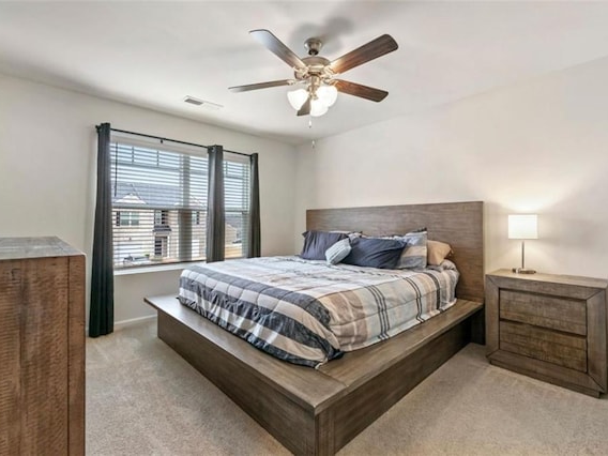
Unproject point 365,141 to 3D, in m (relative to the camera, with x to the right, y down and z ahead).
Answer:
(0.84, -1.18, 4.22)

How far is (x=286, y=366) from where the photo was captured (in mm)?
1733

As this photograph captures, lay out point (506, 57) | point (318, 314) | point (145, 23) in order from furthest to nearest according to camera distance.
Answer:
point (506, 57)
point (145, 23)
point (318, 314)

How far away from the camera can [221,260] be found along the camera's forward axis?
13.6 ft

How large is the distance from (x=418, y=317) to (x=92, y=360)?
9.06 feet

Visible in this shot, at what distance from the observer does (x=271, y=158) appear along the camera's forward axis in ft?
16.2

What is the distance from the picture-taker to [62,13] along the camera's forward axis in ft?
6.53

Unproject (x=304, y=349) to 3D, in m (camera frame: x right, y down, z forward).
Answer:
(0.00, 0.69, 1.74)

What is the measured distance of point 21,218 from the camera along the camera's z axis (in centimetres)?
290

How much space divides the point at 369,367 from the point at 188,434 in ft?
3.58

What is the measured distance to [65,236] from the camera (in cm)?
314

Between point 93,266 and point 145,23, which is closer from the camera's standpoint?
point 145,23

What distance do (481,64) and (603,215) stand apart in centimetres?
158

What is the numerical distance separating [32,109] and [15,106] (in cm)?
12

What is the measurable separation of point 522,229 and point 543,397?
50.7 inches

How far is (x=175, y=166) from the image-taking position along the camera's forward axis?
3920 millimetres

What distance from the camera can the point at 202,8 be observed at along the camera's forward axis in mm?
1942

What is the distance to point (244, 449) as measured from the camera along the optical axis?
1624 millimetres

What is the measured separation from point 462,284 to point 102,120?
14.0ft

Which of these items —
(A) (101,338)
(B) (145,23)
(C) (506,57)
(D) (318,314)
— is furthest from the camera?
(A) (101,338)

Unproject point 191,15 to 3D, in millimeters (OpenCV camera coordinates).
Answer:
(-741, -1393, 2009)

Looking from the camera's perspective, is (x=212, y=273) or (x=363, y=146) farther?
(x=363, y=146)
